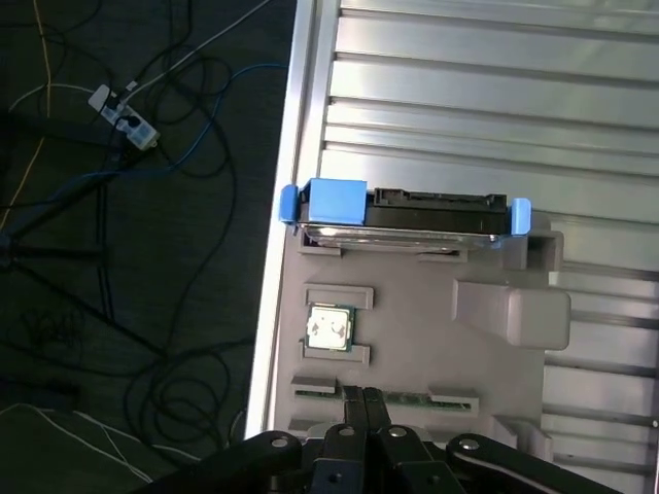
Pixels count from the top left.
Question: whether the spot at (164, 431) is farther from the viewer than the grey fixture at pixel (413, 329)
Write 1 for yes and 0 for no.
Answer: 1

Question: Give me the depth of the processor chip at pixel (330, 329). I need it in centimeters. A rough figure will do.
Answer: 32

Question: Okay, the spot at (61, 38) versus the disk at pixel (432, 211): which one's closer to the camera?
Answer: disk at pixel (432, 211)

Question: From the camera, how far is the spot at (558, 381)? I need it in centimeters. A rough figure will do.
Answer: 33

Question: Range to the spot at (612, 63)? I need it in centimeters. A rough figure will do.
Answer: 34

